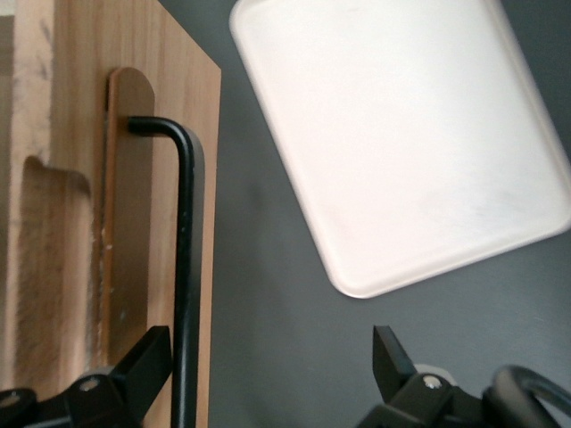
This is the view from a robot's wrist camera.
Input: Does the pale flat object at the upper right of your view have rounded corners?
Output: Yes, its visible corners are rounded.
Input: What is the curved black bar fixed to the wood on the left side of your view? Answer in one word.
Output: Handle
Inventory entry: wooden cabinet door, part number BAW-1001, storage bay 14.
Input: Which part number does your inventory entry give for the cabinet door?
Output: The part number is BAW-1001.
Input: Say the depth of the spot at pixel column 66, row 281. Spell it out.
Output: Thirteen centimetres.
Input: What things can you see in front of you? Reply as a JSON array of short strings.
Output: ["wooden block or panel", "black bar handle", "white rounded tray or board", "dark grey surface", "black gripper fingers", "black cable"]
Input: Range to the handle at column 186, row 268? Spell it out.
Output: Fourteen centimetres.
Input: distance from camera to the spot at pixel column 244, row 341? Spell it out.
Output: Forty-three centimetres.
Input: The spot at pixel column 451, row 47 vs the spot at pixel column 144, row 401: how much deeper into the scene is the first? Spell it out.
Output: Twenty-five centimetres.
